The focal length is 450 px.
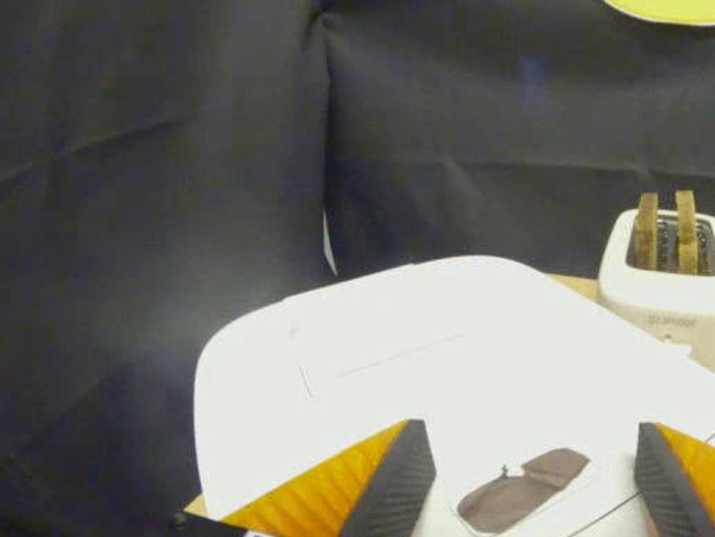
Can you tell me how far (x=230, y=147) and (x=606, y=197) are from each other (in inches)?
26.85

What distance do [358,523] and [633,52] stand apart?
0.725m

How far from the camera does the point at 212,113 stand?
74.8cm

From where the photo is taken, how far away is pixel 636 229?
0.411 meters

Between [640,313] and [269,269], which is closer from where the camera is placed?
[640,313]

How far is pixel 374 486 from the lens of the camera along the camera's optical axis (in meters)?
0.114

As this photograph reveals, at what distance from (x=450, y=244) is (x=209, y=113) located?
0.545 meters

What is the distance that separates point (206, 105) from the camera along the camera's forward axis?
28.89 inches

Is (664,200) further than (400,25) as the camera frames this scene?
No

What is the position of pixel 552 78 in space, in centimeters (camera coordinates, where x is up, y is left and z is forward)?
(34.9, -28.9, 60.0)

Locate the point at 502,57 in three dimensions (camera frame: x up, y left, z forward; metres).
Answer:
(0.399, -0.214, 0.635)

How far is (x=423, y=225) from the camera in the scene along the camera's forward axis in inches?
34.29

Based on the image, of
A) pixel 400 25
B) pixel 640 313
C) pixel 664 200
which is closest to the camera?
pixel 640 313

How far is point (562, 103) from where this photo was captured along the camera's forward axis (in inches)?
23.97

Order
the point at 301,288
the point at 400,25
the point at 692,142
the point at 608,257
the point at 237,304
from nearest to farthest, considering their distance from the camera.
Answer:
the point at 608,257 < the point at 692,142 < the point at 400,25 < the point at 237,304 < the point at 301,288

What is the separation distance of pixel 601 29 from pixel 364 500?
0.729 metres

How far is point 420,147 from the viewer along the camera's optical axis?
2.626 feet

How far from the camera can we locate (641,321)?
0.308 meters

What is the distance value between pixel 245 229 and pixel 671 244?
73.4 cm

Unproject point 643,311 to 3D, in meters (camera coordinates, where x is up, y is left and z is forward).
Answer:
(-0.044, -0.228, 0.305)

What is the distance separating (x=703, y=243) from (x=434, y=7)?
644 mm

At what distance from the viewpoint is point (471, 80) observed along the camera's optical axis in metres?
0.685
